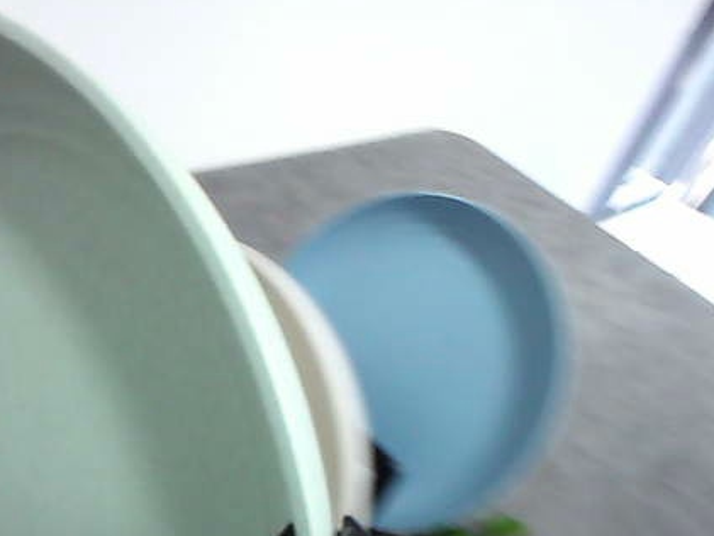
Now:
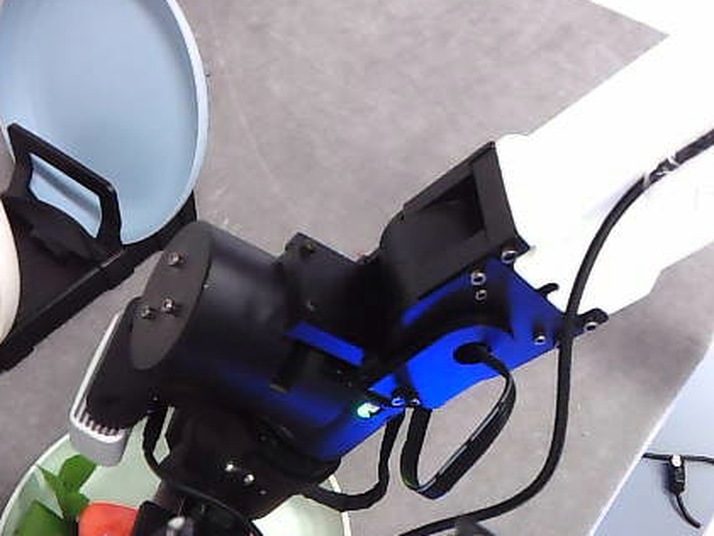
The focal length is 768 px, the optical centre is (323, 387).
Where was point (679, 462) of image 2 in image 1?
out of view
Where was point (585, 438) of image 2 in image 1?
out of view
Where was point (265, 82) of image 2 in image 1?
hidden
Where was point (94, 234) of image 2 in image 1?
hidden
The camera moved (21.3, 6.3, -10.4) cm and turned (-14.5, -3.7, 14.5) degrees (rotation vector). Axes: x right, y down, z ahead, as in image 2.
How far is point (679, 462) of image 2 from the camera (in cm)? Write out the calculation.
In image 1: out of view, so can't triangulate
Depth by eye ≈ 147.0 cm
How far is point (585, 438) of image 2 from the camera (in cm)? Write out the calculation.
In image 1: out of view, so can't triangulate
Depth by eye ≈ 52.6 cm
